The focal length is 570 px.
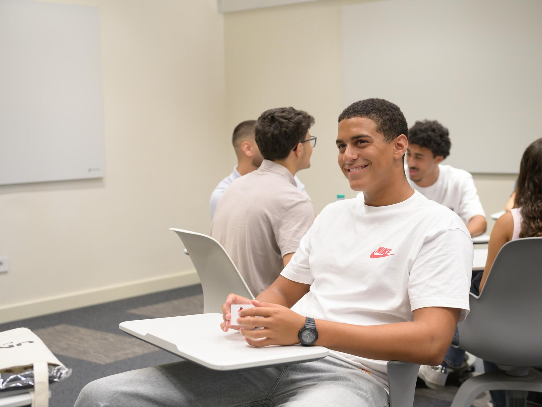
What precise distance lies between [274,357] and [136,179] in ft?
13.8

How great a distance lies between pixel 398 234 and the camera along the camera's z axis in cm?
161

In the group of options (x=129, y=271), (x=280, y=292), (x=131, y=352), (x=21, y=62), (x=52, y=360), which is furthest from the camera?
(x=129, y=271)

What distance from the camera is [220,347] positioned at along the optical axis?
1365mm

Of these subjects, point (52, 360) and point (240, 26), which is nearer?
point (52, 360)

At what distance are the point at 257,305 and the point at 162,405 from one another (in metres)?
0.38

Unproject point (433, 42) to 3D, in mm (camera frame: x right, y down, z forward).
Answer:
(1356, -1343, 4741)

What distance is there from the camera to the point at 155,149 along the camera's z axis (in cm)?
536

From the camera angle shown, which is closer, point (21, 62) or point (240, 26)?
point (21, 62)

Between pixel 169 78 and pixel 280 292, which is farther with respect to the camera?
pixel 169 78

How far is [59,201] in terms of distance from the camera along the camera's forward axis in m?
4.70

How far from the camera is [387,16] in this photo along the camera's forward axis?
16.3 feet

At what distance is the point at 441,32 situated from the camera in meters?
4.70

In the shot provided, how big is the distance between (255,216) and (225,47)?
13.5 ft

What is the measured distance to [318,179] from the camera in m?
5.53

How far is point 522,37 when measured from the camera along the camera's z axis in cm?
435

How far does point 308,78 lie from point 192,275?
2.26m

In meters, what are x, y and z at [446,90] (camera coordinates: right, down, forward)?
(1.45, -0.93, 4.69)

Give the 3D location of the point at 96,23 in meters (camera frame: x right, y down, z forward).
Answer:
(-1.49, -1.53, 4.84)

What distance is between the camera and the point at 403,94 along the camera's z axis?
4898 millimetres

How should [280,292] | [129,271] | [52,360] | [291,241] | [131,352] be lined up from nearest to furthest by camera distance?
[52,360] < [280,292] < [291,241] < [131,352] < [129,271]

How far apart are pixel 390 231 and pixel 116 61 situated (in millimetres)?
4017

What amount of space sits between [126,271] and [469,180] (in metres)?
3.19
